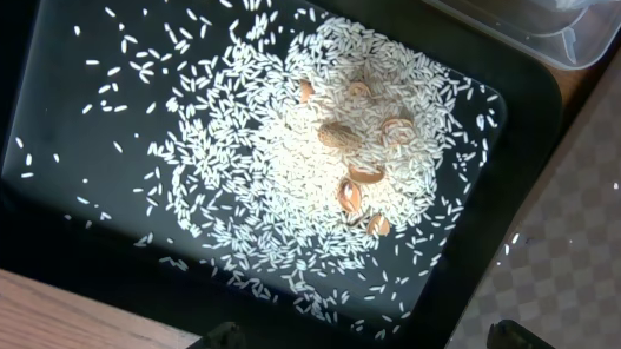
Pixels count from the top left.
Query: Along the approach axis, how far is the black tray at pixel 80,263 ahead of the jaws?
[1] 53.0 cm [2] 17.0 cm [3] 30.0 cm [4] 9.6 cm
Result: [4] 9.6 cm
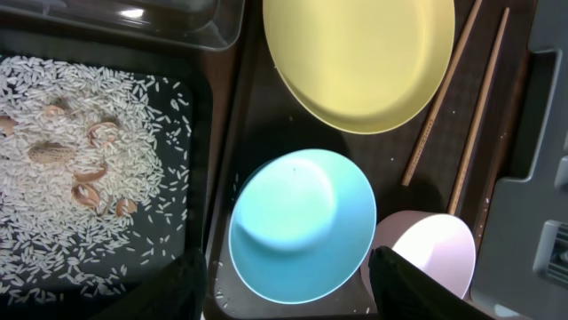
Query: Along the approach axis, how far is the chopstick at pixel 466,156 ahead of the jaws?
[1] 32.5 cm [2] 21.7 cm [3] 48.7 cm
Result: [2] 21.7 cm
